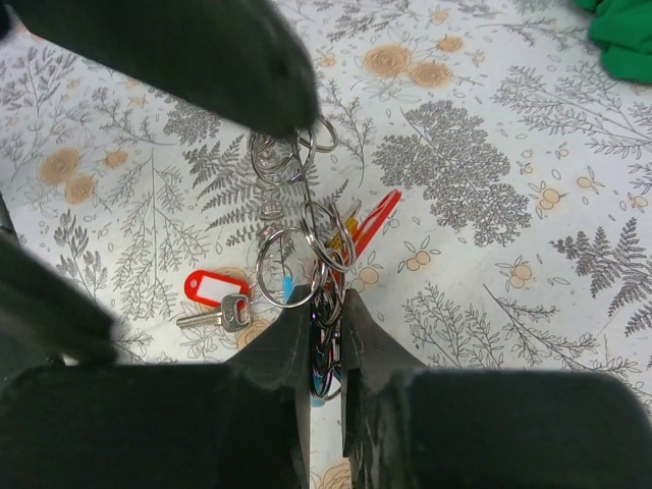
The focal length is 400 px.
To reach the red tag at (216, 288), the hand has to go left.
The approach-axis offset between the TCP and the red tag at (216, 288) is 7 cm.
